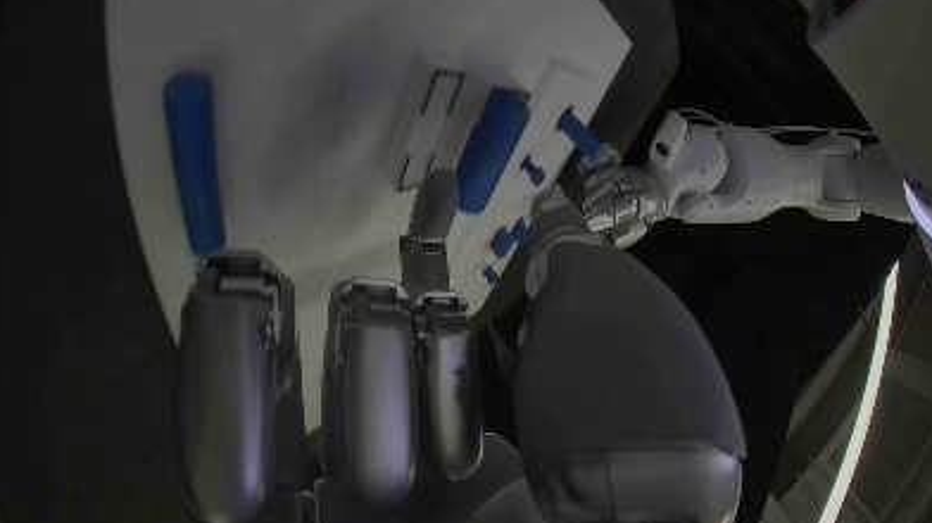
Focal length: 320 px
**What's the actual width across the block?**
About 0.024 meters.

